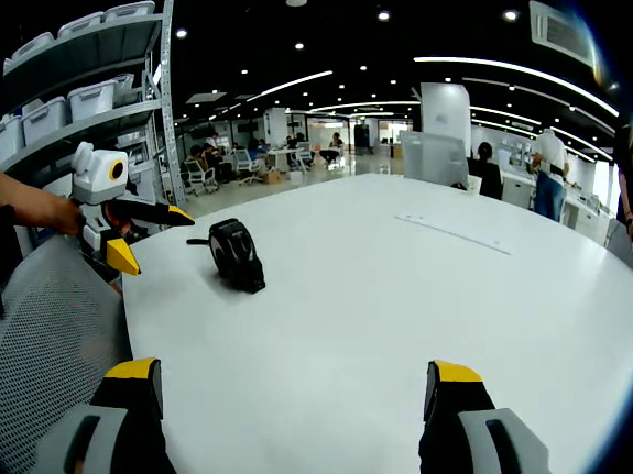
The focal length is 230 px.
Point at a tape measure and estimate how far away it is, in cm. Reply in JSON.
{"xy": [236, 254], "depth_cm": 29.7}
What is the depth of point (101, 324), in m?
0.225
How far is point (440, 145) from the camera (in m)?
1.037
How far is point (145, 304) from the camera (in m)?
0.291
